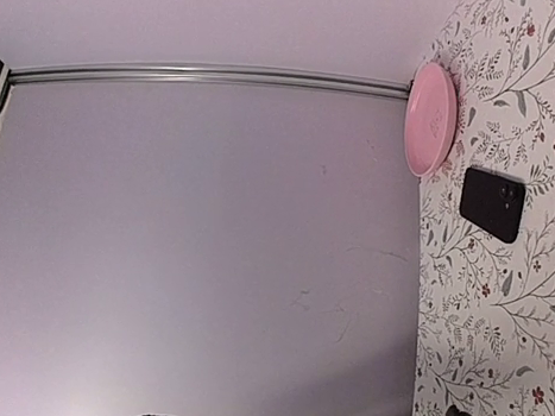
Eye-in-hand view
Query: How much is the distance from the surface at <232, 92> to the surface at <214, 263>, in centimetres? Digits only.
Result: 36.5
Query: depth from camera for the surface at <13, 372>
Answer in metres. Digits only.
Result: 0.668
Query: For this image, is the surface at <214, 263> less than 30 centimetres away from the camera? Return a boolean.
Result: false
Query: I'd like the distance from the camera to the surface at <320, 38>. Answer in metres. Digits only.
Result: 0.724
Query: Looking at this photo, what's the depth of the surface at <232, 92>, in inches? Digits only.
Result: 33.3
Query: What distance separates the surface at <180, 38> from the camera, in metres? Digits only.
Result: 0.747
